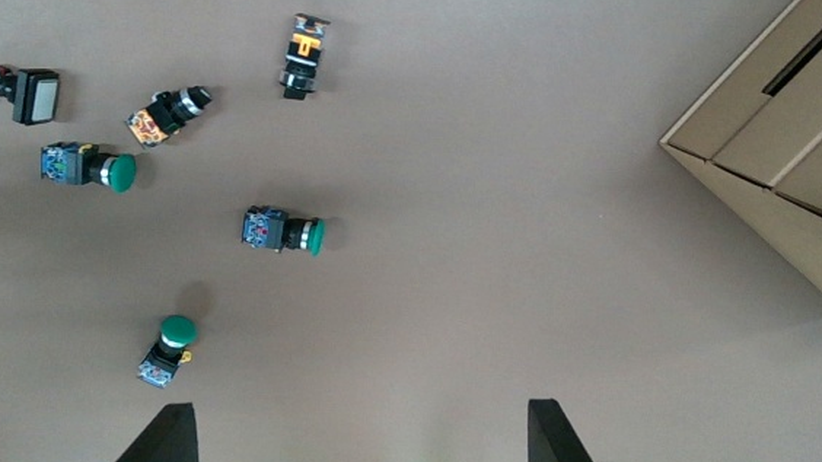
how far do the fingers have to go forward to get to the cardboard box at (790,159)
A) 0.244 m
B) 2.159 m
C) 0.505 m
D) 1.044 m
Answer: A) 0.244 m
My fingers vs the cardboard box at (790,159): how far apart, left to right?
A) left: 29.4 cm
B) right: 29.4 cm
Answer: B) right: 29.4 cm
